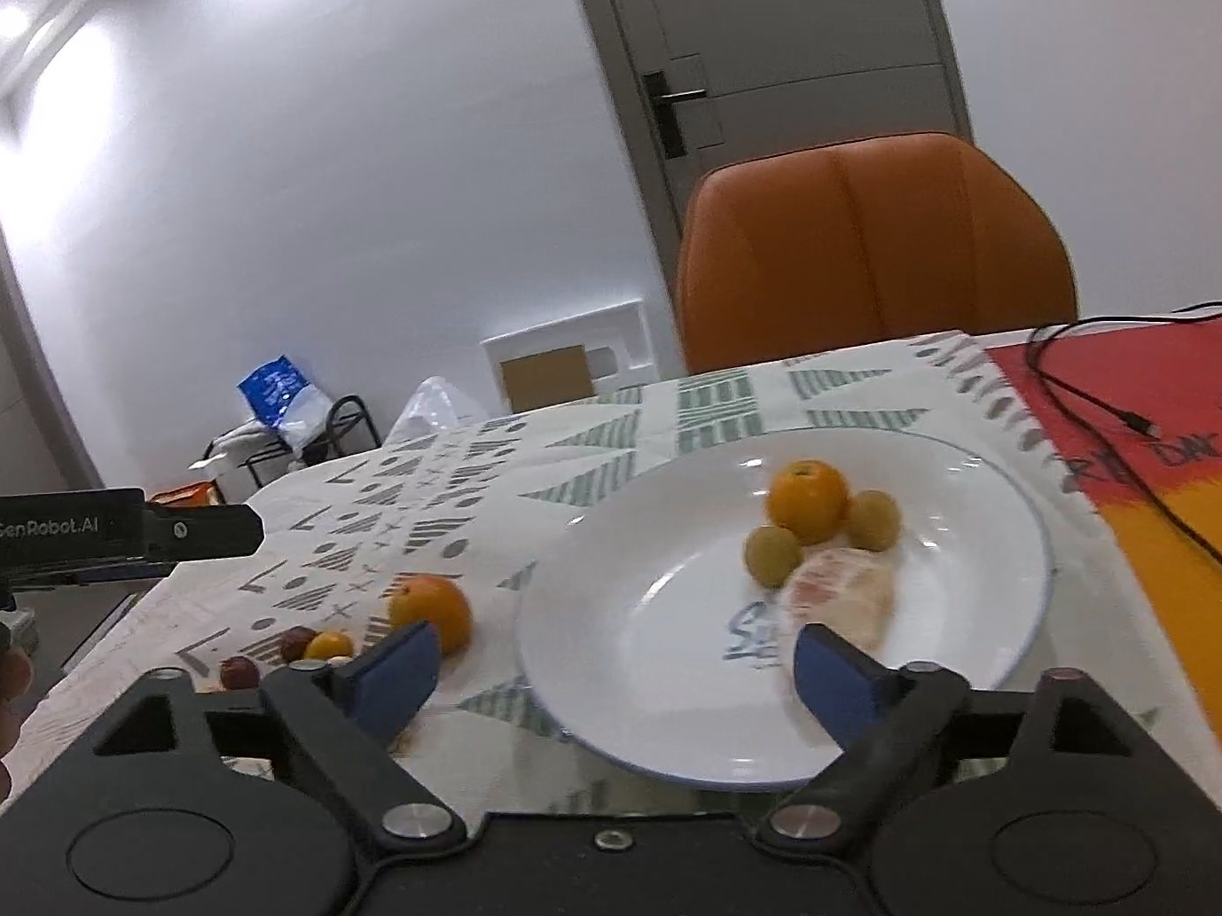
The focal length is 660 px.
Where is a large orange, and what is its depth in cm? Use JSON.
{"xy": [808, 492], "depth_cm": 28.1}
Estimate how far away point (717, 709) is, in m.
0.23
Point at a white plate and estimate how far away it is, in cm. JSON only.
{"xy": [646, 632], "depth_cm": 27.3}
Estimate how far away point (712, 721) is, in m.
0.22
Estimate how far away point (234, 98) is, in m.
1.53
